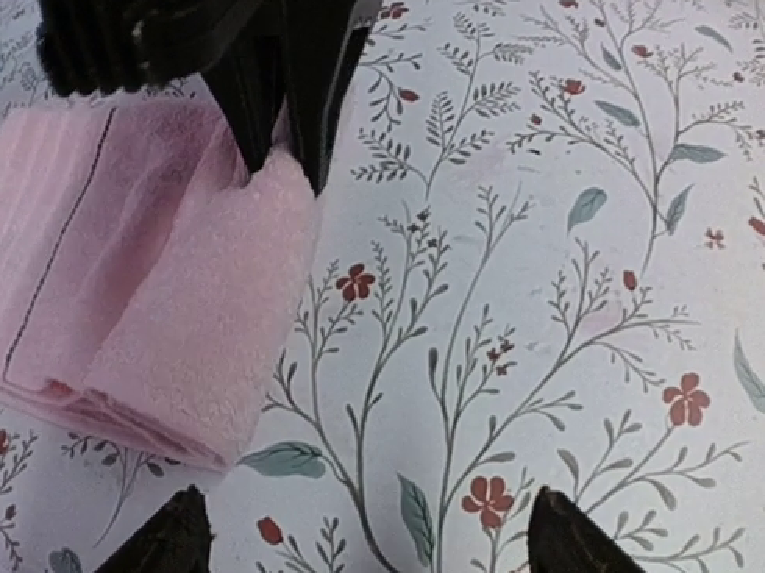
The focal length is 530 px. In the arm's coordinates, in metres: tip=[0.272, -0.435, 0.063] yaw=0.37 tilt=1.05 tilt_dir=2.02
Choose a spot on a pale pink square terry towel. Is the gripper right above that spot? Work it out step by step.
Pale pink square terry towel: pixel (106, 297)
Going straight down, the gripper lands at: (396, 536)
Error right in the picture ≈ -0.114 m
Error up in the picture ≈ 0.086 m
Picture right, in the arm's axes = (cos(yaw), sin(yaw)) = (cos(0.37), sin(0.37)) = (0.932, 0.362)
Picture up, in the arm's axes = (-sin(yaw), cos(yaw)) = (-0.362, 0.932)
Move = error right · picture right + error up · picture up = -0.114 · (0.932, 0.362) + 0.086 · (-0.362, 0.932) = (-0.137, 0.039) m
Goal = tip + move = (0.272, -0.435) + (-0.137, 0.039) = (0.135, -0.396) m
Length of the move = √((-0.137)² + 0.039²) = 0.142 m
Lined up (within 0.02 m)? 0.142 ≥ 0.02, so no
